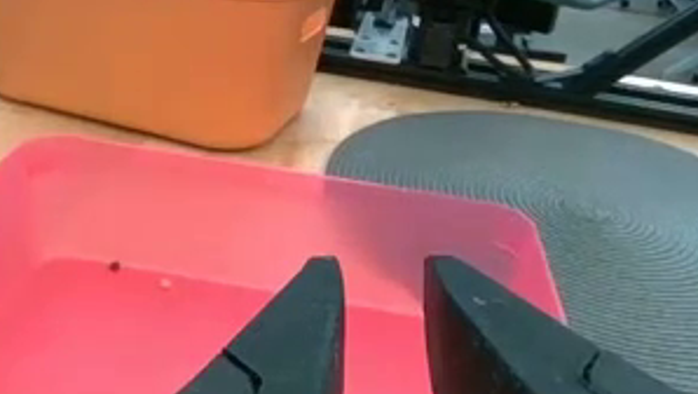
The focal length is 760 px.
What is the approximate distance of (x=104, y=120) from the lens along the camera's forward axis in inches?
22.32

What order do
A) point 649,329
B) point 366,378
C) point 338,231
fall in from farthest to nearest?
point 649,329
point 338,231
point 366,378

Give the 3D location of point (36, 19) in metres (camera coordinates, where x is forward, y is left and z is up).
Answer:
(0.527, 0.226, 0.127)

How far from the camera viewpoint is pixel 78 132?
1.812 ft

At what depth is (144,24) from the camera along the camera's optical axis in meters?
0.51

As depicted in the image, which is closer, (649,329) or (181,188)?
(181,188)

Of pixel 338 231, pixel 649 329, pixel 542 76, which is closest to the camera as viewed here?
pixel 338 231

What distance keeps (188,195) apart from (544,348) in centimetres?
32.4

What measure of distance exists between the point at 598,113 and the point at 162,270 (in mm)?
514

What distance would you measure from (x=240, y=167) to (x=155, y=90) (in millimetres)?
193

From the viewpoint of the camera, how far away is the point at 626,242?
1.702ft

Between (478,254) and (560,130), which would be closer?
(478,254)

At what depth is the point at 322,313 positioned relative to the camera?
86 millimetres

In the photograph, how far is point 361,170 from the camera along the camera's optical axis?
1.847 feet

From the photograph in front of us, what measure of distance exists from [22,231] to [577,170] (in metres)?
0.43

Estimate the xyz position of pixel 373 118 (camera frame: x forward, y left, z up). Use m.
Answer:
(0.670, -0.021, 0.070)

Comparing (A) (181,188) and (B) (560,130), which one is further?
(B) (560,130)

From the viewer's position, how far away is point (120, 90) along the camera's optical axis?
54.4cm

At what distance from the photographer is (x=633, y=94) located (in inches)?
30.68

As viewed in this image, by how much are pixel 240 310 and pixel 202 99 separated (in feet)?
0.66

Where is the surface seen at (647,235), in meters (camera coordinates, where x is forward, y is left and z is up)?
(0.534, -0.204, -0.026)

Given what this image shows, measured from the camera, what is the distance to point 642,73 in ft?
2.96

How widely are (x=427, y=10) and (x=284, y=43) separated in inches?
9.10
